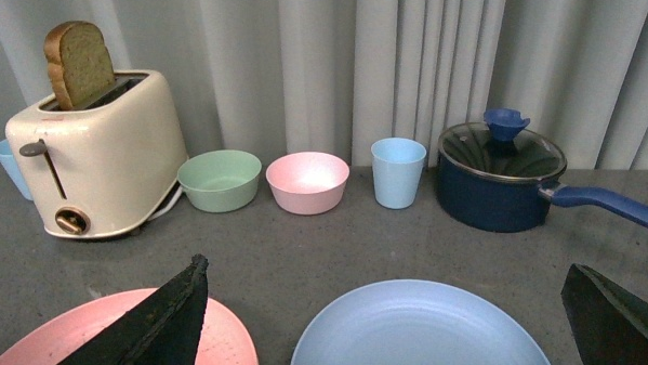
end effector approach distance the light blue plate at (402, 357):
18.6 centimetres.
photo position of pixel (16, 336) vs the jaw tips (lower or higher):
Lower.
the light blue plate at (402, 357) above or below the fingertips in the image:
Below.
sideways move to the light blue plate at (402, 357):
Right: 4.4 centimetres.
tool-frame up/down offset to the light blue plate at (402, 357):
Down: 27.2 centimetres.
